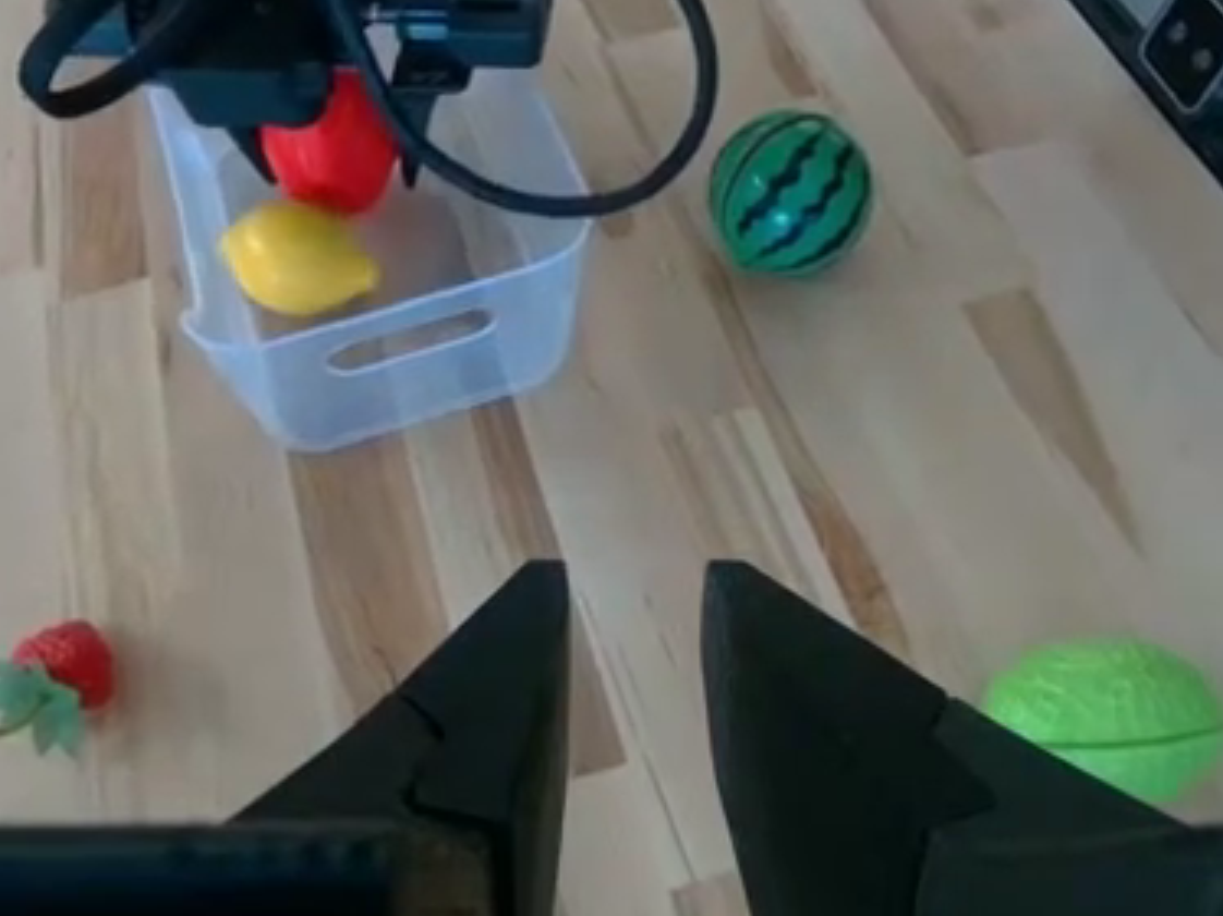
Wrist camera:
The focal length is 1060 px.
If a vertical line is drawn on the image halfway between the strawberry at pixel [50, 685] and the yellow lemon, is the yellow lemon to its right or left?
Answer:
right
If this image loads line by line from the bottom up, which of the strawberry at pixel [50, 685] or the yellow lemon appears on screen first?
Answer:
the strawberry
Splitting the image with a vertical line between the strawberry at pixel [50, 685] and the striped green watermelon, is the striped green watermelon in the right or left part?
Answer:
right
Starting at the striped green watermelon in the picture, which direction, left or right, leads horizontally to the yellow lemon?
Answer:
left
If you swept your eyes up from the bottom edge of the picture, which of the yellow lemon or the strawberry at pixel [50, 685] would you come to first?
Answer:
the strawberry
